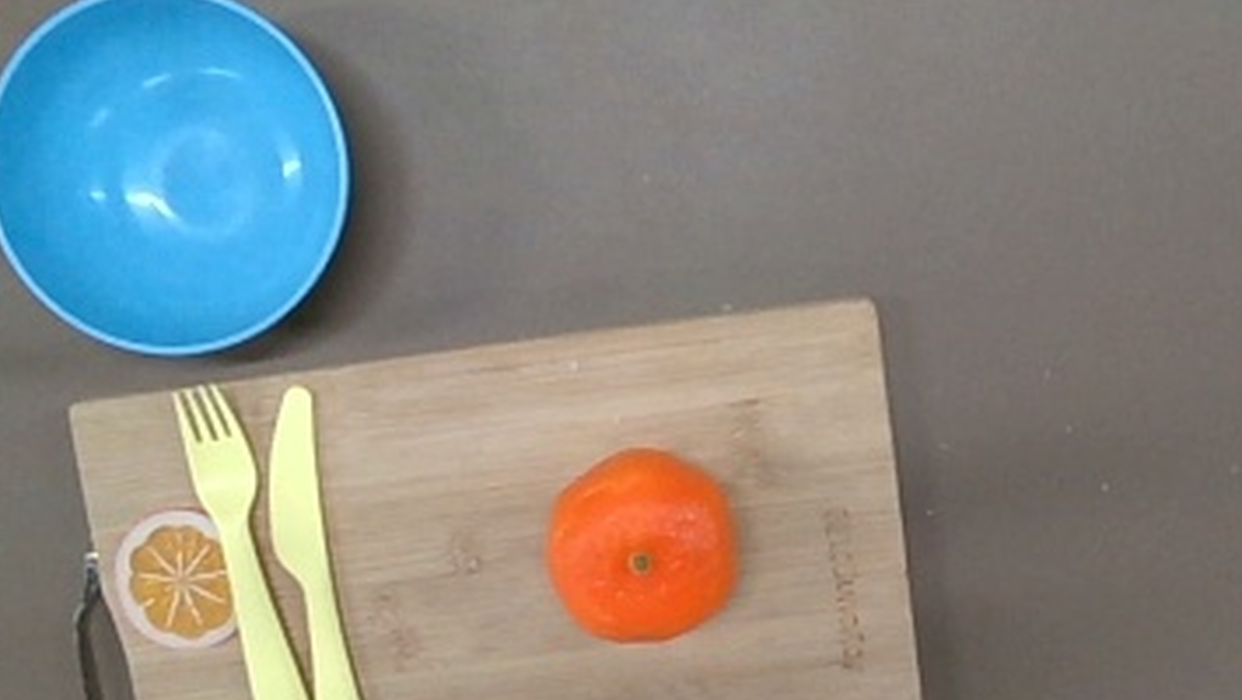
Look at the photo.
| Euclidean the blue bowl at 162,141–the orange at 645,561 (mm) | 251 |
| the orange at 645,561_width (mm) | 70 |
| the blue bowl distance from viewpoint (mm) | 529 |
